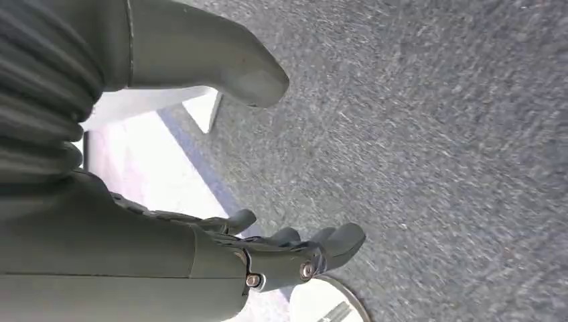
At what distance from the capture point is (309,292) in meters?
1.018

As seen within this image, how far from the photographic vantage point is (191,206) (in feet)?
5.405

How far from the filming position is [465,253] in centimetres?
68.3

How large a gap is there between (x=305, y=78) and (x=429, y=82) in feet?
1.257

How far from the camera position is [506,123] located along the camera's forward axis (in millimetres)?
594

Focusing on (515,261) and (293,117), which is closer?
(515,261)

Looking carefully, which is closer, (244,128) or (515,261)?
(515,261)

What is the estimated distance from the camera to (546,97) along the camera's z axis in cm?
54.6

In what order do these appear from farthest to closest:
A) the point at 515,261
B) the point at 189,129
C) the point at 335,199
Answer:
the point at 189,129
the point at 335,199
the point at 515,261

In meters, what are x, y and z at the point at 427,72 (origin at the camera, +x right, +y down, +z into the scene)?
(0.338, -0.216, 0.683)

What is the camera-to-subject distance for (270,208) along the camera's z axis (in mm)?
1158

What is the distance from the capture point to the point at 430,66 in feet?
2.215

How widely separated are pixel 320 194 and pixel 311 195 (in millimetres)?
43

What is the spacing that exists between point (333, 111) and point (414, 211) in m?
0.367

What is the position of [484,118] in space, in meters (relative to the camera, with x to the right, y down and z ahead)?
(0.430, -0.096, 0.617)

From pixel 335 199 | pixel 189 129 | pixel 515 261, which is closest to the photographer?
pixel 515 261

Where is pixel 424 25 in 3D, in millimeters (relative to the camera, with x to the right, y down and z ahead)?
(326, -320, 670)

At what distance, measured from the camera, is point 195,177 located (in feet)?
5.122

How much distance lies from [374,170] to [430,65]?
300 millimetres

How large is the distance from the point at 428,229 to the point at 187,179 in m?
1.291

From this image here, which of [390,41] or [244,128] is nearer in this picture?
[390,41]

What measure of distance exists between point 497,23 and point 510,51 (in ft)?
0.209

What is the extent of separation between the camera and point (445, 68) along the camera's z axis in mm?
655
